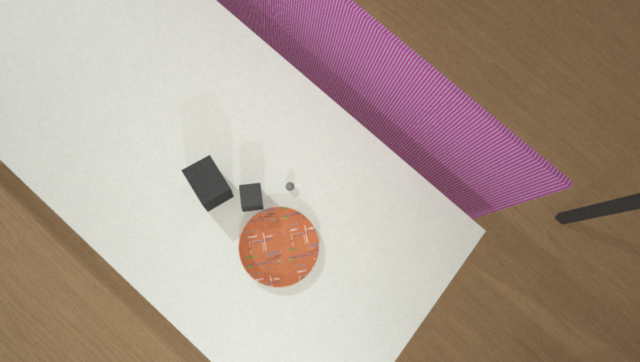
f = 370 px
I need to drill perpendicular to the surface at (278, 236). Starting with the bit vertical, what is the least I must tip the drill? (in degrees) 0
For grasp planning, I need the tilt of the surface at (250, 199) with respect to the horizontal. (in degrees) 0
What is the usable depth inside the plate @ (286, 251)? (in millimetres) 20
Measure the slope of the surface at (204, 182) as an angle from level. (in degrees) 0
